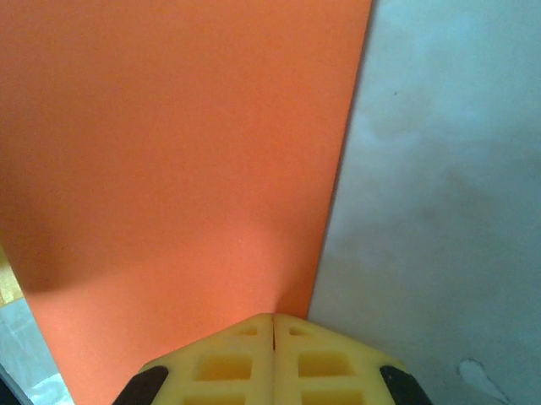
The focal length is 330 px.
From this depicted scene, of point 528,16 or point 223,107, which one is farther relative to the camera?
point 223,107

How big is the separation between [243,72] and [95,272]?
0.11m

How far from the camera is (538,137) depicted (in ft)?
0.17

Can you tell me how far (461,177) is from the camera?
0.199 ft

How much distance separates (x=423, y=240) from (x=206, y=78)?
6.5 cm

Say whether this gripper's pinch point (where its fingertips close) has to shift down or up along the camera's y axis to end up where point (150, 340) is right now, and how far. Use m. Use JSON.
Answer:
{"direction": "down", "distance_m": 0.018}

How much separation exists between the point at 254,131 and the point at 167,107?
31 mm

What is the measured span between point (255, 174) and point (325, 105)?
0.03 meters

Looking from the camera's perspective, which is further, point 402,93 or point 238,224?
point 238,224

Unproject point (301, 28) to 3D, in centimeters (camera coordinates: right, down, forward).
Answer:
(0.6, -3.8, 7.0)

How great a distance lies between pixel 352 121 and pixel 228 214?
42 millimetres

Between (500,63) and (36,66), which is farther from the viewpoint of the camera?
(36,66)

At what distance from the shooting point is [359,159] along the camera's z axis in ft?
0.23

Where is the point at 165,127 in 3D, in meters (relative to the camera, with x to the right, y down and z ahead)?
(-0.031, -0.023, 0.099)

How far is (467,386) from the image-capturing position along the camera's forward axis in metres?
0.07

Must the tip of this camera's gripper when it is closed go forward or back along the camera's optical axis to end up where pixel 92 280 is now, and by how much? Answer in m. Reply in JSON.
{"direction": "forward", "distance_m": 0.048}

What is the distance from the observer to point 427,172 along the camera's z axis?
0.209 ft

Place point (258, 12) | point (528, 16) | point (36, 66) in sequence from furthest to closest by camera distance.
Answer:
1. point (36, 66)
2. point (258, 12)
3. point (528, 16)

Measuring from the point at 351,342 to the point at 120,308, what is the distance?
0.10 meters

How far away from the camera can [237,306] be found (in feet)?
0.33

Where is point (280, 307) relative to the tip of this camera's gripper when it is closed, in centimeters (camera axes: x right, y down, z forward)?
(0.2, -0.7, -0.2)

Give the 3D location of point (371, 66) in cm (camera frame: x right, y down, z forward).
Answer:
(2.0, -2.8, 6.5)

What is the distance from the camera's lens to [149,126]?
0.335 ft

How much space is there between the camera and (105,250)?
0.431 feet

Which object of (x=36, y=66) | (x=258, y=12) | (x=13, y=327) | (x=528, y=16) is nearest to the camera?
(x=528, y=16)

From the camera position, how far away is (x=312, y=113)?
0.241 feet

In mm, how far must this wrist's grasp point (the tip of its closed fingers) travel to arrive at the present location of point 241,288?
15
